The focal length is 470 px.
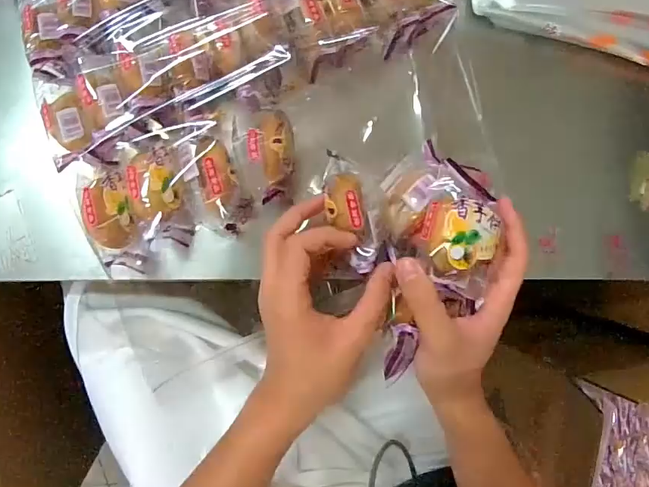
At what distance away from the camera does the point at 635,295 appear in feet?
2.090

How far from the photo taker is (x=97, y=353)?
17.94 inches

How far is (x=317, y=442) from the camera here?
0.473 m

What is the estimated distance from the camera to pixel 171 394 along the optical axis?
1.504 feet

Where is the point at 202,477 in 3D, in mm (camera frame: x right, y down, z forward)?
(-98, 180, 322)

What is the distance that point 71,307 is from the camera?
45.5 centimetres

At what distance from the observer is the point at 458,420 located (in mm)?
320

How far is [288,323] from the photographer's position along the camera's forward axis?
0.307 metres

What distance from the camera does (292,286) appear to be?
30.9 centimetres

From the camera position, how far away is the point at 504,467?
328 millimetres
